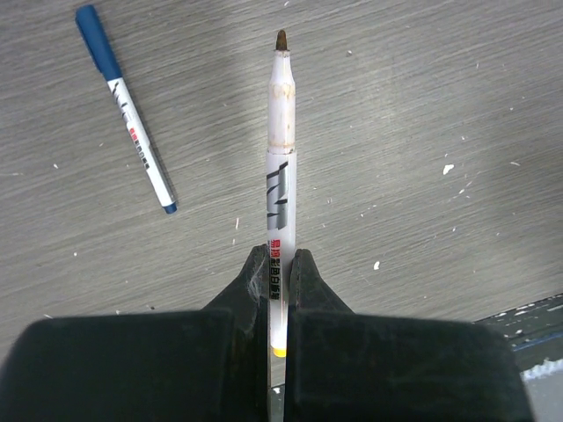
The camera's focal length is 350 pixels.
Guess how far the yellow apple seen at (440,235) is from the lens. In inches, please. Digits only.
Not in view
distance from camera to the point at (192,110)? In inches, please. Digits only.
9.6
Find the desk. Give the pixel, then the depth in inches.
(440,88), 10.4 inches
Point to a white pen, then give the depth in inches.
(280,176), 4.4 inches
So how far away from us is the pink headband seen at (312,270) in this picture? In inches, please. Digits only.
Pink headband not visible
